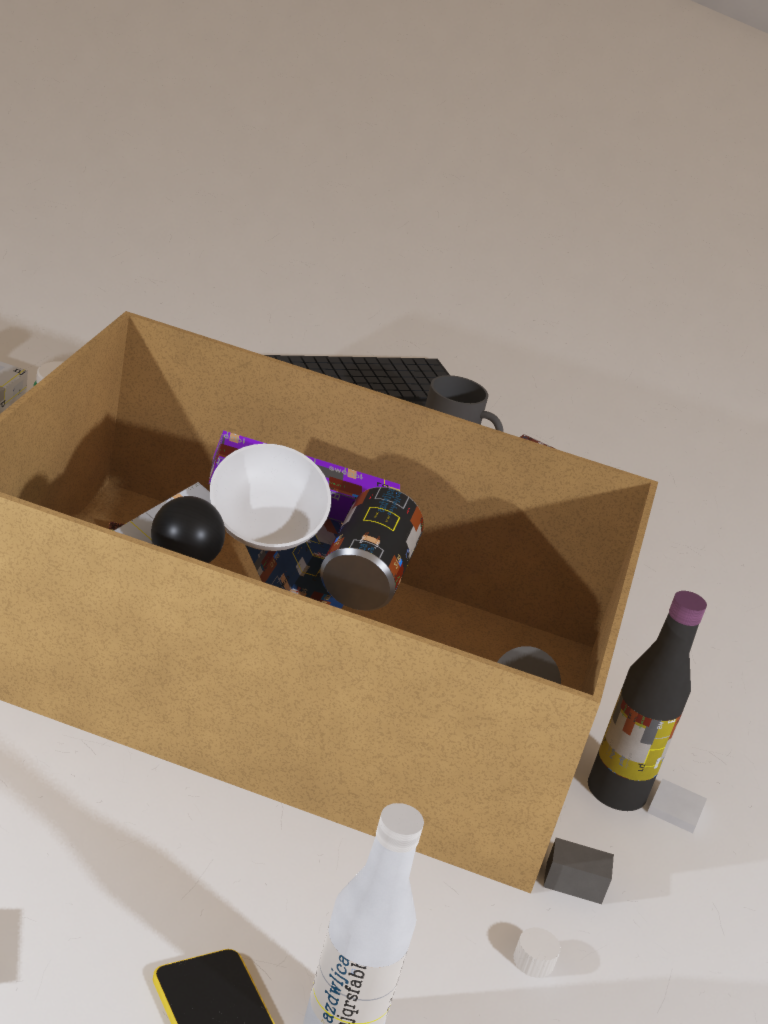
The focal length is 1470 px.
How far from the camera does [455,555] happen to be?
1.618m

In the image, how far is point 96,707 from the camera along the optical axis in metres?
1.333

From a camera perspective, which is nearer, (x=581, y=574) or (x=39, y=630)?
(x=39, y=630)

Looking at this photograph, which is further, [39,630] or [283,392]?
[283,392]

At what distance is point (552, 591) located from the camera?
1605 mm

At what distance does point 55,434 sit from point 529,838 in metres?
0.628

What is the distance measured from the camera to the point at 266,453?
1430 mm

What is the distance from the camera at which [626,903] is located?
1.307 m

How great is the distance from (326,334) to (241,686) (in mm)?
982

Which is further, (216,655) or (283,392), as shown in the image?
(283,392)

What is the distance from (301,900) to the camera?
1232 millimetres

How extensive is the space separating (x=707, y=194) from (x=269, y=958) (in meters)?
2.340

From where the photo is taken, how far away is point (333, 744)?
4.187 feet

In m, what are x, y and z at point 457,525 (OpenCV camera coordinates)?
(0.080, 0.015, 1.599)

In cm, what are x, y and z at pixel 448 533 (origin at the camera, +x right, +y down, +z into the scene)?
(7.1, 2.4, 160.7)

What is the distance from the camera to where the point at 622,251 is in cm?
272.1

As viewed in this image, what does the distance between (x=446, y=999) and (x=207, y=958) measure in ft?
0.638

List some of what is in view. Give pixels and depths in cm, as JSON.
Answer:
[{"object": "block", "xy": [578, 870], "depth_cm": 128.6}, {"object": "tile", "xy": [677, 805], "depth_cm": 141.9}]
